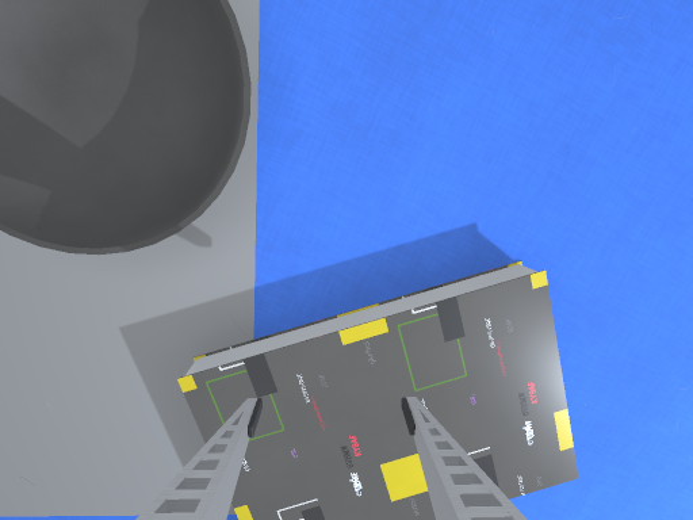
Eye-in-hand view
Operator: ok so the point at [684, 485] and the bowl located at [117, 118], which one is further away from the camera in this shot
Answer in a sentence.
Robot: It would be the point at [684, 485].
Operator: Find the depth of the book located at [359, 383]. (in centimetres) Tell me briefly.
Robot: Estimated at 20.6 cm.
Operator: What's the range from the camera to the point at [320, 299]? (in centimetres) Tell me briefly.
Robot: Depth: 22.0 cm.
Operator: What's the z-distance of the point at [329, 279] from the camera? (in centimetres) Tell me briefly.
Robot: Close to 21.8 cm.
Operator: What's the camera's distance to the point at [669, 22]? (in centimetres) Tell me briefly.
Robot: Estimated at 20.1 cm.
